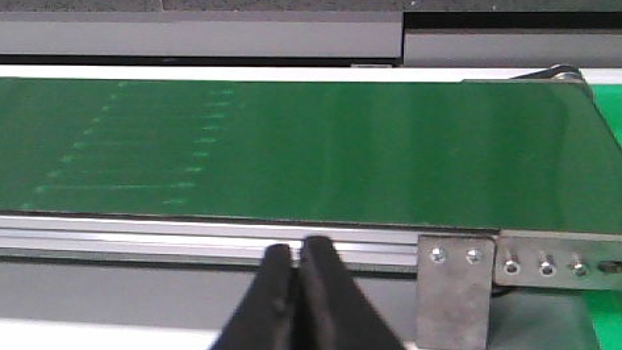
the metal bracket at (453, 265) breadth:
3.1 cm
